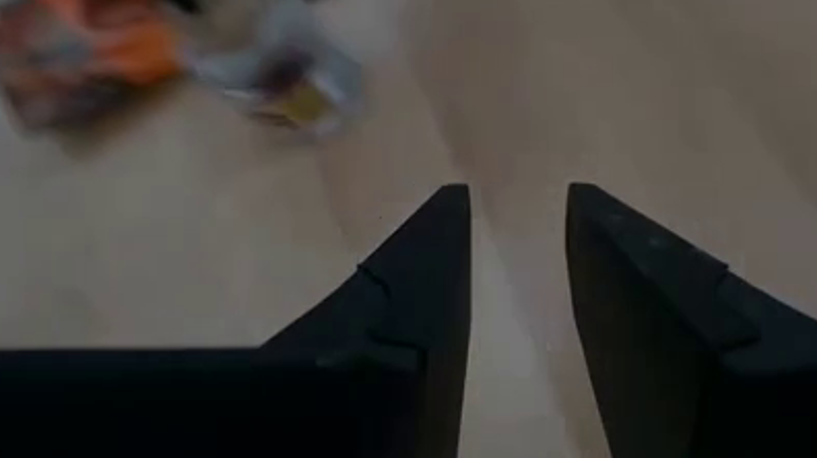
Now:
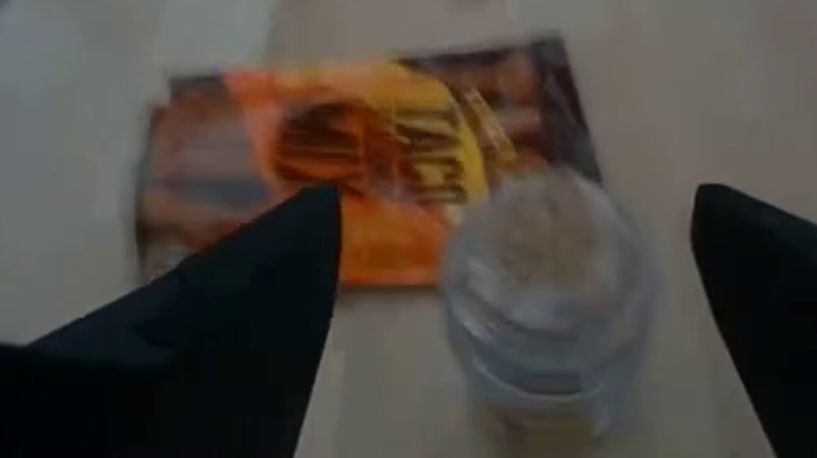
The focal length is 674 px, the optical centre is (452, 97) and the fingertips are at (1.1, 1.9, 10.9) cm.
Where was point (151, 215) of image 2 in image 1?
[19, 87]
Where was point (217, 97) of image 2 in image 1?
[29, 2]
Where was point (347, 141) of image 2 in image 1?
out of view
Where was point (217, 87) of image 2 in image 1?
out of view
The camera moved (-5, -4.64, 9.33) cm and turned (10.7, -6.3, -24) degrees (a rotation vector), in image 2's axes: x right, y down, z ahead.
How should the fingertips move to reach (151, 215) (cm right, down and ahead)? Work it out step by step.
Match in image 1: (19, 87)
Lens distortion: small
Without the rotation = (19, 87) rotated by (-10.7, 6.3, 24) degrees = (132, 57)
Shift in y = 57 - 215 = -158 px
Pixels from centre = 57 - 97 = -40 px
Depth = (focal length * move down - pixels from centre * move ahead) / shift = (674 * (-4.64) - (-40) * 9.33) / (-158) = (-3127.36 - (-373.2)) / (-158) = -2754.16 / (-158) = 17.4 cm
Right of the camera = (x - centre x) * depth / focal length = (151 - 452) * 17.4 / 674 = -7.8 cm
Down from the camera = (y - centre y) * depth / focal length = (215 - 97) * 17.4 / 674 = 3.0 cm
Offset = (right, down, depth) - fingertips = (-7.8, 3.0, 17.4) - (1.1, 1.9, 10.9) = (-8.9, 1.1, 6.5) cm
Would the fingertips close on that exact spot? no
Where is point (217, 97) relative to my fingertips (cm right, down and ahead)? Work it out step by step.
Match in image 1: (29, 2)
Lens distortion: small
Without the rotation = (29, 2) rotated by (-10.7, 6.3, 24) degrees = (177, -9)
Shift in y = -9 - 97 = -106 px
Pixels from centre = -9 - 97 = -106 px
Depth = (focal length * move down - pixels from centre * move ahead) / shift = (674 * (-4.64) - (-106) * 9.33) / (-106) = (-3127.36 - (-988.98)) / (-106) = -2138.38 / (-106) = 20.2 cm
Right of the camera = (x - centre x) * depth / focal length = (217 - 452) * 20.2 / 674 = -7.0 cm
Down from the camera = (y - centre y) * depth / focal length = (97 - 97) * 20.2 / 674 = 0.0 cm
Offset = (right, down, depth) - fingertips = (-7.0, 0.0, 20.2) - (1.1, 1.9, 10.9) = (-8.1, -1.9, 9.3) cm
Would the fingertips close on that exact spot? no
